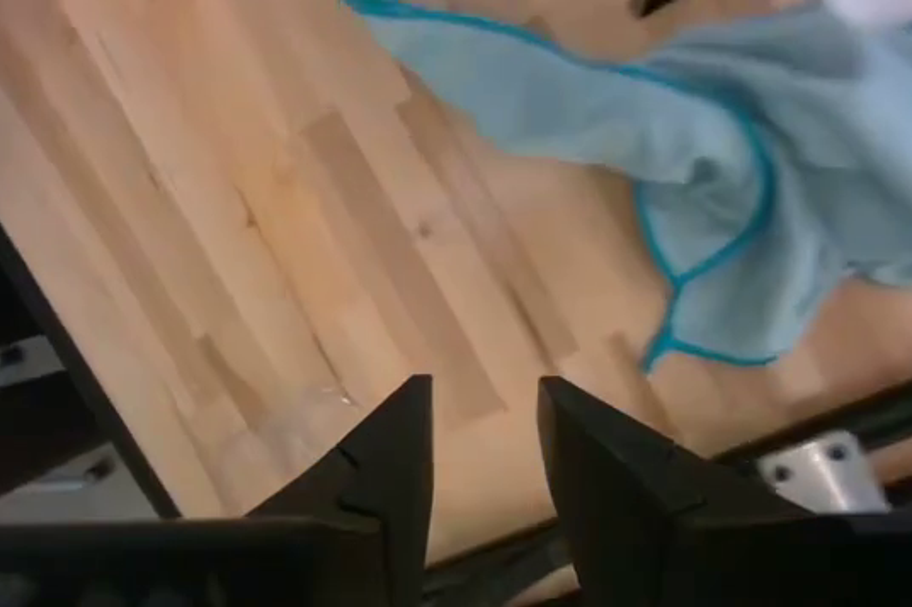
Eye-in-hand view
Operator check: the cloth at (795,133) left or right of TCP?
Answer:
Right
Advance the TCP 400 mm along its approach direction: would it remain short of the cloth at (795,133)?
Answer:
No
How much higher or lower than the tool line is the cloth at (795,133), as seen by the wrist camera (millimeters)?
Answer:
40 mm up
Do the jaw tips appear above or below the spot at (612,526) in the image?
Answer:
Above
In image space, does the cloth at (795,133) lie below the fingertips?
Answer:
No
